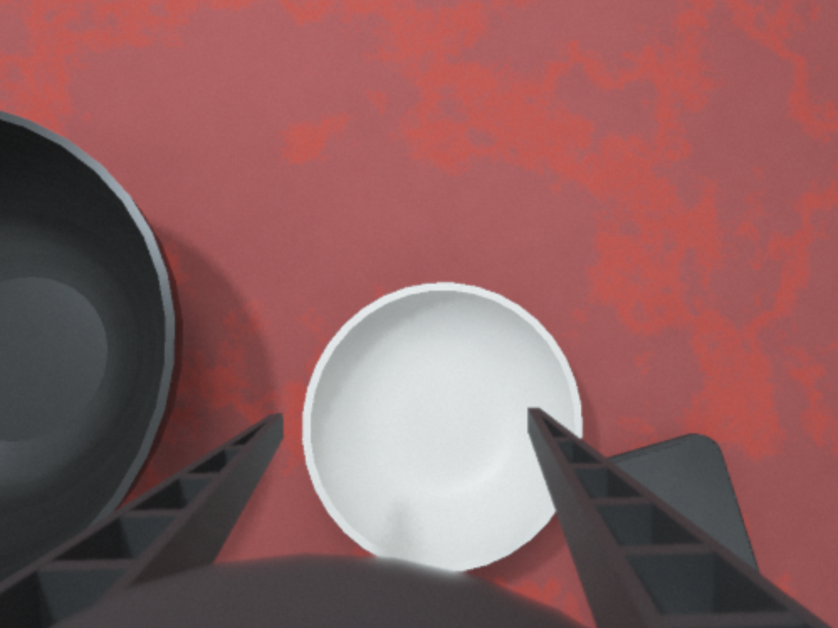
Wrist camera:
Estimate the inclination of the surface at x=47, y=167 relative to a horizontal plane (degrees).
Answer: roughly 67 degrees
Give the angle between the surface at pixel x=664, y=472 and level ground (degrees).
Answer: roughly 0 degrees
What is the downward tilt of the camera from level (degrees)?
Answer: roughly 85 degrees
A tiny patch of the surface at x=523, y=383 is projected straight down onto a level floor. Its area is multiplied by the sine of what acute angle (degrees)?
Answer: roughly 50 degrees
